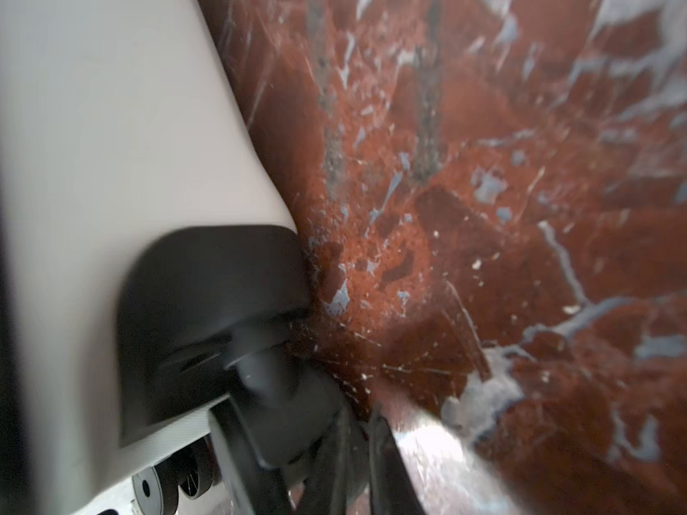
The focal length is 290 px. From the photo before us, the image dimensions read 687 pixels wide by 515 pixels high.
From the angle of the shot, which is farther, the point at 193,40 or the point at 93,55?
the point at 193,40

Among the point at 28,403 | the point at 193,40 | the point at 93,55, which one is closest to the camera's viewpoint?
the point at 28,403

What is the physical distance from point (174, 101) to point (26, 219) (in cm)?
5.5

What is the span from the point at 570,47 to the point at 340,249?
0.087m

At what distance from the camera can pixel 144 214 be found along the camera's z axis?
0.091m

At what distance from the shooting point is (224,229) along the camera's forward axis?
10.0cm

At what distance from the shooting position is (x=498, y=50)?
0.073 metres

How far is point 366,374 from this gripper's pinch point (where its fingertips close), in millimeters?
24

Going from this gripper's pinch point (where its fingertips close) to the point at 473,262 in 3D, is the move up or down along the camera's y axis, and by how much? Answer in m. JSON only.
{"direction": "up", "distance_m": 0.050}

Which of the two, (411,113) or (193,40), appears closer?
(411,113)

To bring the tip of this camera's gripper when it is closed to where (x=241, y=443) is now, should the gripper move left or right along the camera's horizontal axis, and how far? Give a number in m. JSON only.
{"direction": "left", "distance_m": 0.038}

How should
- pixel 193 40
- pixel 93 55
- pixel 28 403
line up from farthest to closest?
pixel 193 40
pixel 93 55
pixel 28 403

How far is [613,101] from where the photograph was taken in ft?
0.193

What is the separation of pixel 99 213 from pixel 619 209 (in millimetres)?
131

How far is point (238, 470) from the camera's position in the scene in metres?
0.098

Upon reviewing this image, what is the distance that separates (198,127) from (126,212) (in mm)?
39

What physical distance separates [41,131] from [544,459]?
16.0cm

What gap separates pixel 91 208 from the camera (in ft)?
0.280

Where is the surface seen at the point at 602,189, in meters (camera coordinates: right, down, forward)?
(0.056, -0.014, 0.061)

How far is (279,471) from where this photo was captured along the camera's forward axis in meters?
0.099

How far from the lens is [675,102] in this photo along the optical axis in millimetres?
53

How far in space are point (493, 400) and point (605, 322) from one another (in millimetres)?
35

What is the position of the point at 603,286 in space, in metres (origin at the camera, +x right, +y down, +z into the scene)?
(0.058, 0.006, 0.062)

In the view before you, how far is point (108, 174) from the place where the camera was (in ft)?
0.293

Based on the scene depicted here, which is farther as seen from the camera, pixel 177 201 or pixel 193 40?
pixel 193 40

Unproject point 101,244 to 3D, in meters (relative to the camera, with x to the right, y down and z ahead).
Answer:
(-0.068, -0.003, 0.085)

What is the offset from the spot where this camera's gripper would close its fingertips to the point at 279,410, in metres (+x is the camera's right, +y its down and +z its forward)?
(-0.025, -0.001, 0.008)
